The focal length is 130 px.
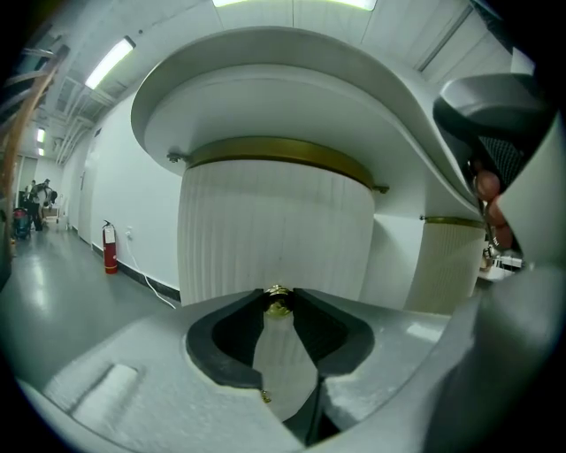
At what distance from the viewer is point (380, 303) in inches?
27.70

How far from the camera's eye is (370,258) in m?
0.700

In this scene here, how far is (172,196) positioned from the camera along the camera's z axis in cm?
74.3

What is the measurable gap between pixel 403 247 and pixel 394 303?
0.417 m

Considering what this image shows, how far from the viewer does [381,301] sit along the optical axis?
702mm

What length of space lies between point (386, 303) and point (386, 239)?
45.8 cm

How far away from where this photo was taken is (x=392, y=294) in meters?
0.695

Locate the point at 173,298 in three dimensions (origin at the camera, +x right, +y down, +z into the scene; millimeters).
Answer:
(-820, 553, 766)

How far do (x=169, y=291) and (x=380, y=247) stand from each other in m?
1.495

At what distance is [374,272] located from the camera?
70.2cm

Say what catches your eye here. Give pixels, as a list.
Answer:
- red fire extinguisher (110, 259)

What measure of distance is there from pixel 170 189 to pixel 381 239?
1402 mm

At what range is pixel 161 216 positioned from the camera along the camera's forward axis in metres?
0.753

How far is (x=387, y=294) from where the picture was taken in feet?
2.287

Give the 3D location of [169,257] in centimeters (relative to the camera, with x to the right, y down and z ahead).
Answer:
(-79.8, 22.3, 76.3)
